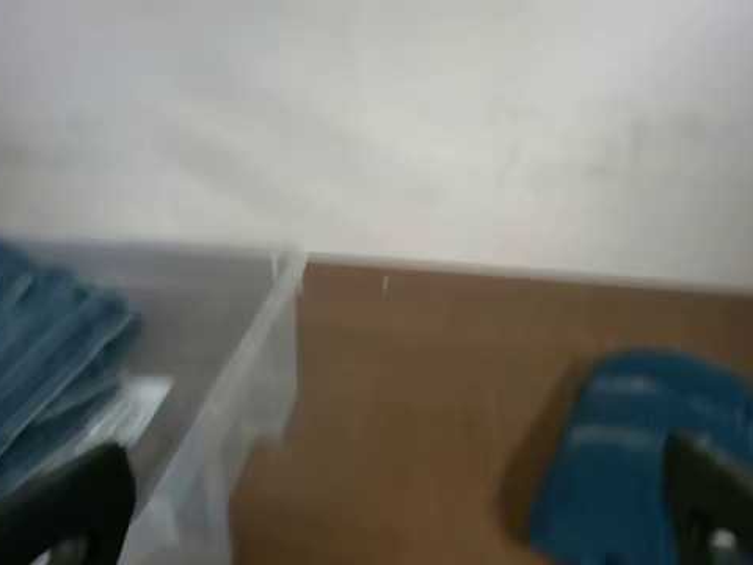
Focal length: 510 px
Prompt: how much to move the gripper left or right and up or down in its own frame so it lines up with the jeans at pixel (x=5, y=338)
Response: Left 0.283 m / down 0.128 m.

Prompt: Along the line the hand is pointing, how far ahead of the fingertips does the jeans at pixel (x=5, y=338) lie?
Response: 0.258 m.

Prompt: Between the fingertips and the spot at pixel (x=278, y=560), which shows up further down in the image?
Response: The spot at pixel (x=278, y=560).

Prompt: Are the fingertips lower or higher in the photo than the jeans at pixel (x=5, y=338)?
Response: Lower.

